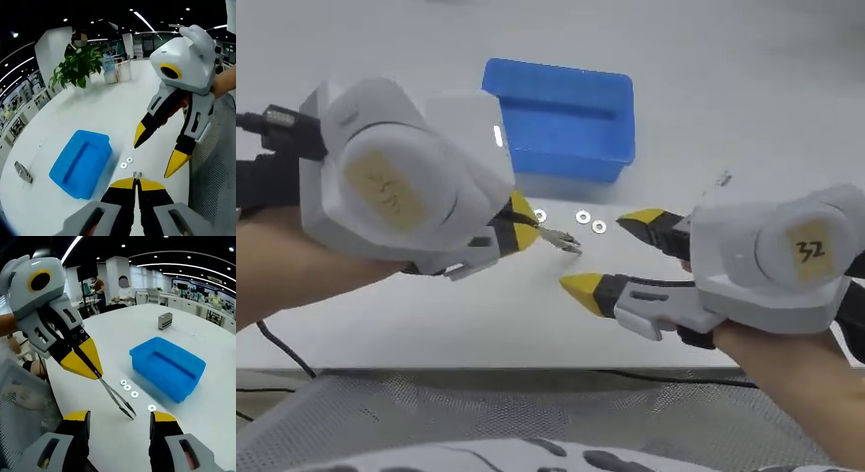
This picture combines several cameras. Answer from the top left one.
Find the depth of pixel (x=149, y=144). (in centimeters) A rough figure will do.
about 26 cm
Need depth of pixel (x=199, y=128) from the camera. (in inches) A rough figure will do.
about 4 in
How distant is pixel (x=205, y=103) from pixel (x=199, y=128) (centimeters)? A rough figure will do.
about 3 cm
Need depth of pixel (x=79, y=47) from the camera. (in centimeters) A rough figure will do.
about 52 cm
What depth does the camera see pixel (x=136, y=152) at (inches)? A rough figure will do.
about 10 in
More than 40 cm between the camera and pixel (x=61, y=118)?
yep
